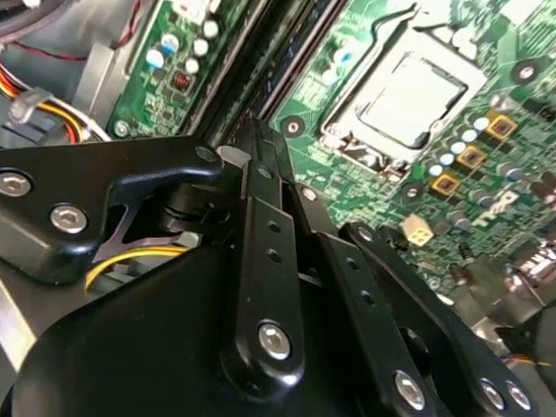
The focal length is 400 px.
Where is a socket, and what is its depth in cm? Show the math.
Position in the image: (409, 99)
Opposite edges: (341, 155), (441, 42)
Span in the image = sqrt((441 - 341)^2 + (155 - 42)^2) = 151 px
True span: about 6.6 cm
Distance from the camera = focal length * true span / span in the image = 400 * 6.6 / 151 = 17.5 cm
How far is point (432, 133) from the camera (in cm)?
19.0
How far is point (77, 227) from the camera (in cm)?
7.3
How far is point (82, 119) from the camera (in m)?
0.188
